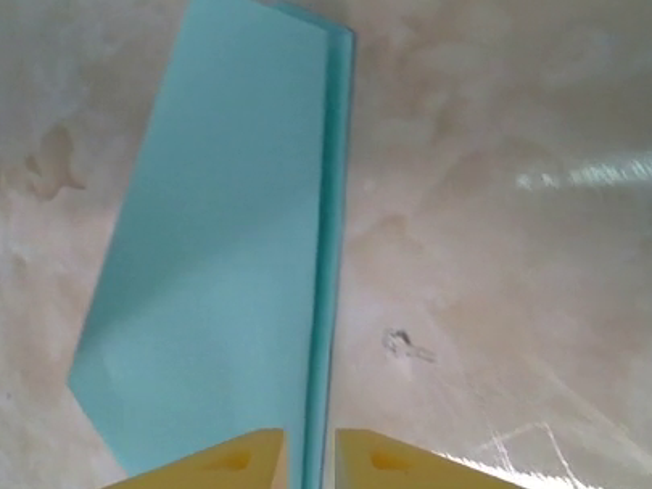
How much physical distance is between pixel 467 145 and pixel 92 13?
0.475 feet

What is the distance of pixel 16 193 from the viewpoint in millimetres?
263

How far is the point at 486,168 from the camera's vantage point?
0.133 m

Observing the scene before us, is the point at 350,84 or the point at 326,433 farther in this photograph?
the point at 326,433

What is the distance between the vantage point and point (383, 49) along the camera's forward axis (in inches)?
5.64

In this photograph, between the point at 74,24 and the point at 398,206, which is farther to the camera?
the point at 74,24

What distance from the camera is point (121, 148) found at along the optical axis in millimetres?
211

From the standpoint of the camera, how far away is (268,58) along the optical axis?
0.137 meters

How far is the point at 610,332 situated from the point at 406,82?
0.220ft

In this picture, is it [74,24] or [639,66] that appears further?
[74,24]

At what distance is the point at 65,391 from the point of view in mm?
263

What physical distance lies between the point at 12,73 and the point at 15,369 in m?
0.135

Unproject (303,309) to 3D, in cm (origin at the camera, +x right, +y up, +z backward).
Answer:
(-0.6, -1.6, -15.9)

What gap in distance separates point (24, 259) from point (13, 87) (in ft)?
0.237

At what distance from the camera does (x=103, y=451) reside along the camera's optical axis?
251mm

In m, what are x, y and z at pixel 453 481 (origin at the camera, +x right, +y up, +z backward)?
(0.014, -0.027, -0.074)

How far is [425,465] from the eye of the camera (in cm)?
7.8

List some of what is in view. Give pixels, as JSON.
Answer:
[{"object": "paper plane", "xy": [229, 261]}]
